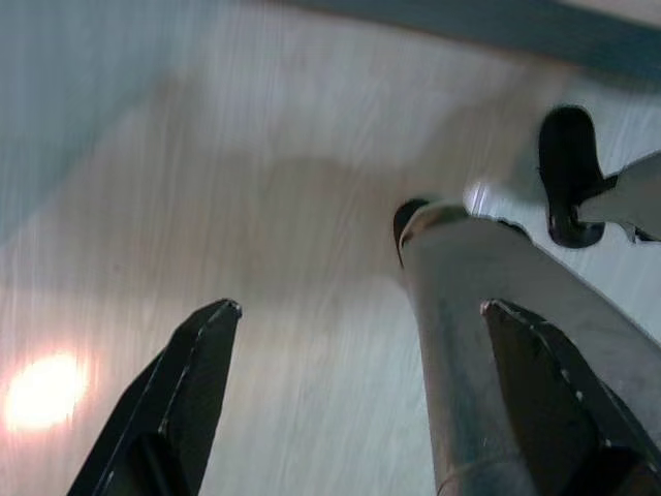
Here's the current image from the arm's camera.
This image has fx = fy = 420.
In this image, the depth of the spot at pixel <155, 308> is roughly 55.4 centimetres.
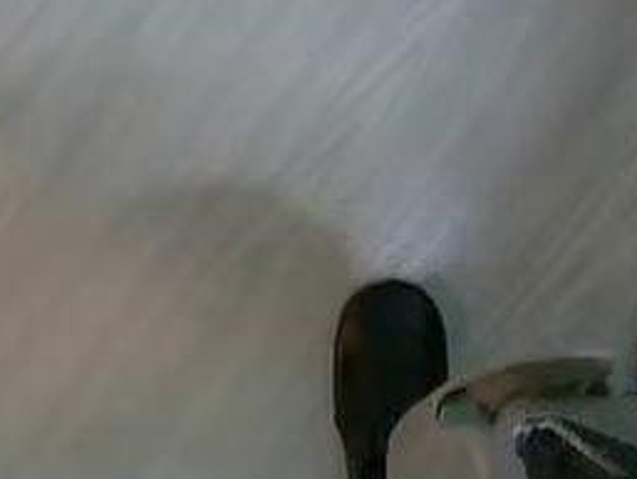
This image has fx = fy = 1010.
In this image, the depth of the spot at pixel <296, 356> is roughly 61.4 centimetres.
